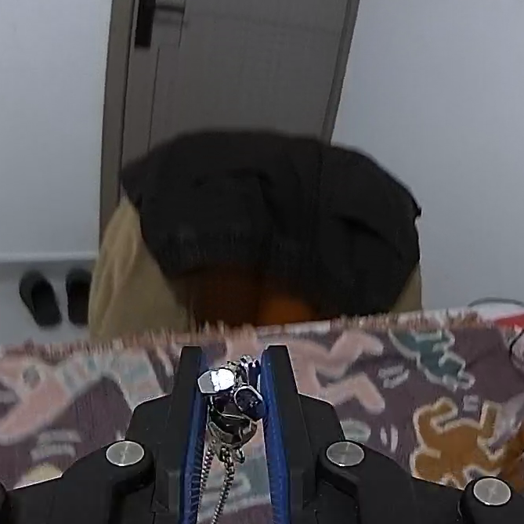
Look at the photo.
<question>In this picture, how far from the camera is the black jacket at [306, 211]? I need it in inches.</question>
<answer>28.9 in or so.</answer>
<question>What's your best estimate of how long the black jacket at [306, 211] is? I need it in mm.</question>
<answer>Looks like 487 mm.</answer>
